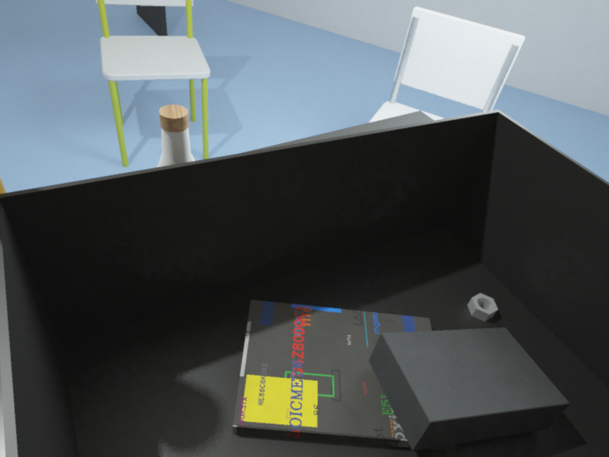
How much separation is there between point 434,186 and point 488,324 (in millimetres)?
209

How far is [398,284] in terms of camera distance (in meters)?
0.646

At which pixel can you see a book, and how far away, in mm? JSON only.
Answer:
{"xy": [317, 375], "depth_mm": 503}

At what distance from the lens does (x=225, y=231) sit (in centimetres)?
51.2

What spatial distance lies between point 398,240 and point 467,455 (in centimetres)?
32.7

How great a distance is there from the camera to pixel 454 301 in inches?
25.05

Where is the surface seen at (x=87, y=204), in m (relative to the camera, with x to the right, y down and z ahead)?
(-0.198, -0.022, 0.404)

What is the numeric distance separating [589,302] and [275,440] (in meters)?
0.421

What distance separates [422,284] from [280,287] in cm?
21.0

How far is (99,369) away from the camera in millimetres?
493

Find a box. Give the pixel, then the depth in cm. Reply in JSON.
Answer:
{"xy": [463, 386], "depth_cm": 45.3}

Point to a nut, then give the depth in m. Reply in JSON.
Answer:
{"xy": [485, 304], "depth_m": 0.631}

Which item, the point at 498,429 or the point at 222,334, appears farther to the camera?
the point at 222,334

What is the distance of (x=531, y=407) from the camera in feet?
1.479

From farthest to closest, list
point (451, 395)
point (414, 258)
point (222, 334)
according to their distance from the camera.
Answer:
point (414, 258) → point (222, 334) → point (451, 395)

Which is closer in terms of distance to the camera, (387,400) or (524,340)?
(387,400)

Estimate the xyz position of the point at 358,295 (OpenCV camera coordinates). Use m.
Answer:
(0.076, 0.093, 0.621)

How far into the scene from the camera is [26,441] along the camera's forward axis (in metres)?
0.251

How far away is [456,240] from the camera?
73.5 centimetres

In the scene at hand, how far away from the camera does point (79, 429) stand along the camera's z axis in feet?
1.458
